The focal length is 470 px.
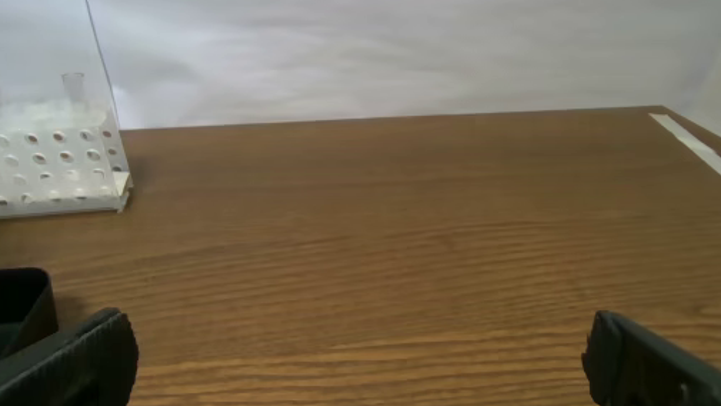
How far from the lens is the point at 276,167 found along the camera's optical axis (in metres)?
0.526

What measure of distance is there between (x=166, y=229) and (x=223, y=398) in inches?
7.63

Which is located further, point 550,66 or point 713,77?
point 713,77

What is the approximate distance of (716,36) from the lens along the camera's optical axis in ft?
2.193

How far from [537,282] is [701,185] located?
0.281m

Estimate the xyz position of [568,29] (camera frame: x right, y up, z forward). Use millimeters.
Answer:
(282, 235, 627)

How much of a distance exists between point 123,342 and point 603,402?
9.7cm

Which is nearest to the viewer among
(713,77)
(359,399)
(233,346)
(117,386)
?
(117,386)

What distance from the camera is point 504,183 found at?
50.4 centimetres

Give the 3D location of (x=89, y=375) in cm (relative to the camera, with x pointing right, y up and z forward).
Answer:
(-4.9, -3.1, 8.4)

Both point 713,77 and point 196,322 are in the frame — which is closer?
point 196,322

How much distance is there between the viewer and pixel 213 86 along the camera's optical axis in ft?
1.947

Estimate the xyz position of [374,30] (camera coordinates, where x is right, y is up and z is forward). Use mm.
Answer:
(18, 218, 587)

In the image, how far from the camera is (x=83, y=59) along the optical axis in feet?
1.805

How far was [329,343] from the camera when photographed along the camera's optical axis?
1.045 ft

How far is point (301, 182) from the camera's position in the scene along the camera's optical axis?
499 mm

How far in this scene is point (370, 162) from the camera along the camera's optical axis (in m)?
0.539

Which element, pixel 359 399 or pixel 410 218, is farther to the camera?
pixel 410 218

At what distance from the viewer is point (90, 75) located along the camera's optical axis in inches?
22.10

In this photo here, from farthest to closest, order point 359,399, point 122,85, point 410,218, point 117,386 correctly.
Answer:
point 122,85 > point 410,218 > point 359,399 > point 117,386

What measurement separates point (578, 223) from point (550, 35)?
31.1cm

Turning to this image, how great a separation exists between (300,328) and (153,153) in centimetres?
33.0

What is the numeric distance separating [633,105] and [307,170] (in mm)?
525
